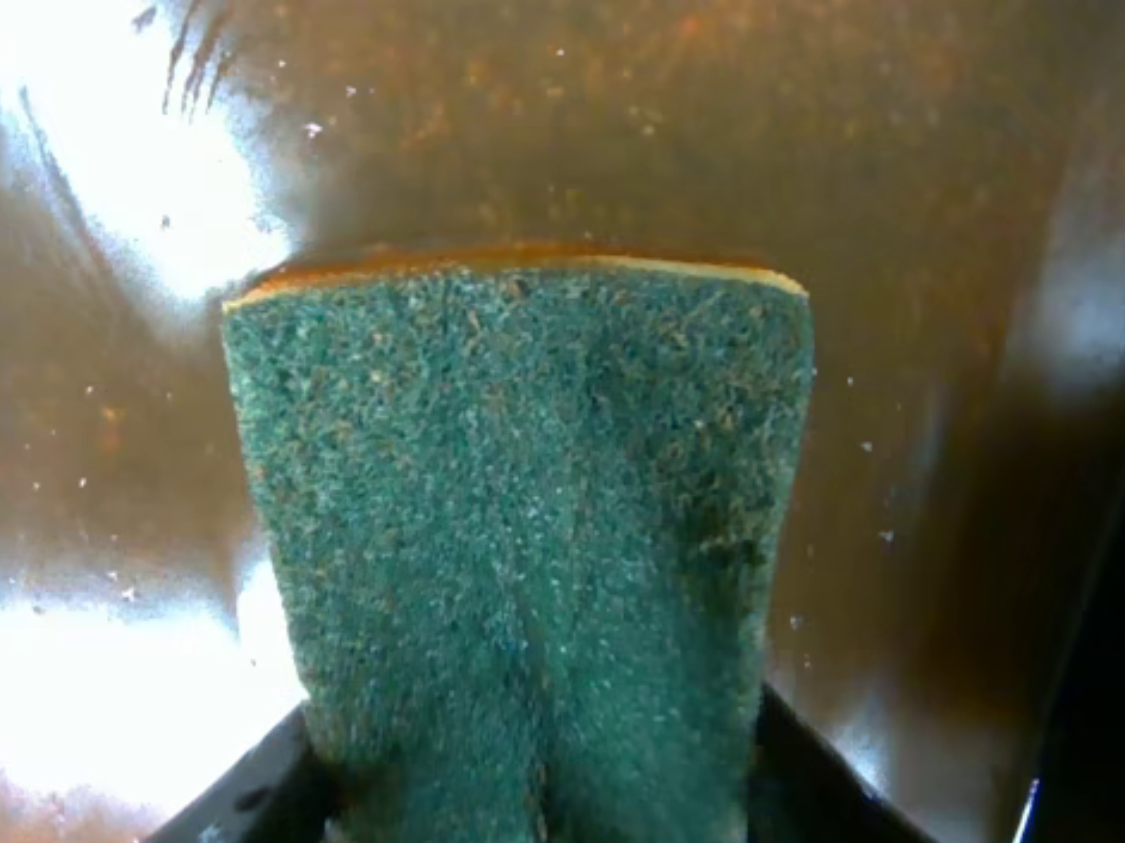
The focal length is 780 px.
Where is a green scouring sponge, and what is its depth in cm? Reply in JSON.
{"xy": [526, 526], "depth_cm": 7.5}
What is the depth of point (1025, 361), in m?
0.099
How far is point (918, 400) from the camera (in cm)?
10.0
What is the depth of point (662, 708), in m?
0.079
